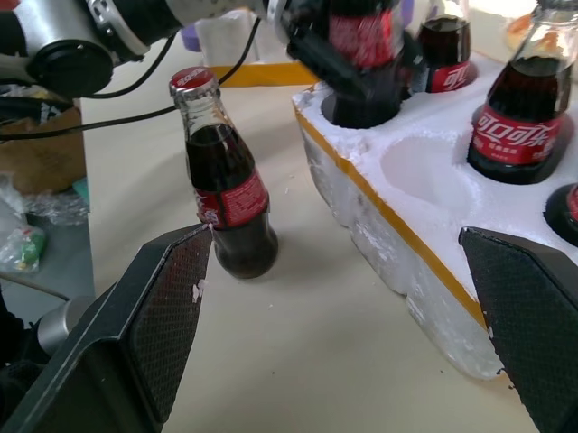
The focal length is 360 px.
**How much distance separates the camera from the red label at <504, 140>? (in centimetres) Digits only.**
22.2

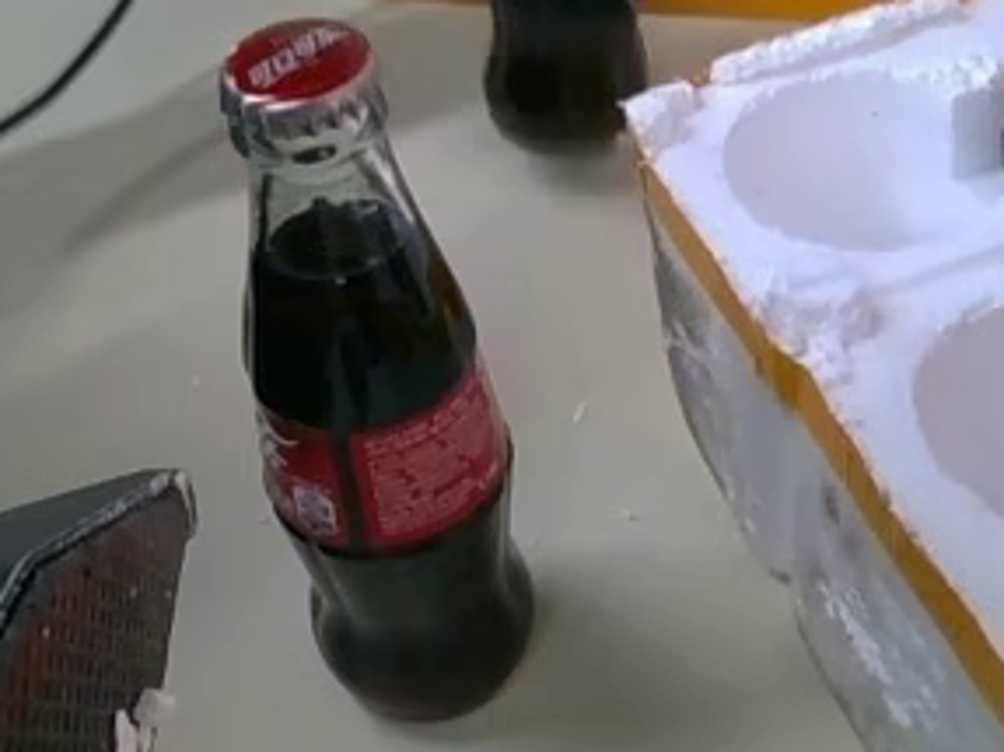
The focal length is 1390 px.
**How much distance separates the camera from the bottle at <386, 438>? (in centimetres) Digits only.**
27.3

